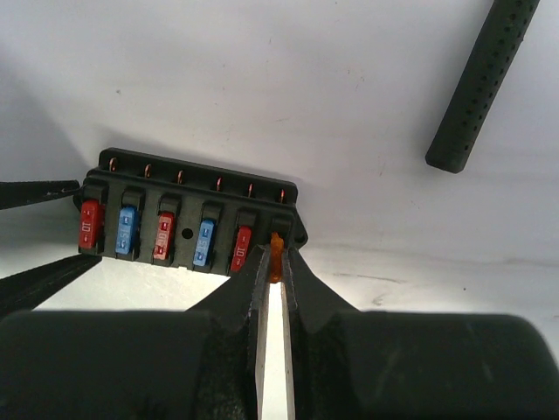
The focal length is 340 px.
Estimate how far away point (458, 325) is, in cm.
3.3
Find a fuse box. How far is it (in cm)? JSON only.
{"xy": [166, 212], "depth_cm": 15.4}
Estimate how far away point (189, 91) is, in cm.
15.9
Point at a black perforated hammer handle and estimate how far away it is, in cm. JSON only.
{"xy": [501, 35], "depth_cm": 14.9}
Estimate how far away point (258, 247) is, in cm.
14.0
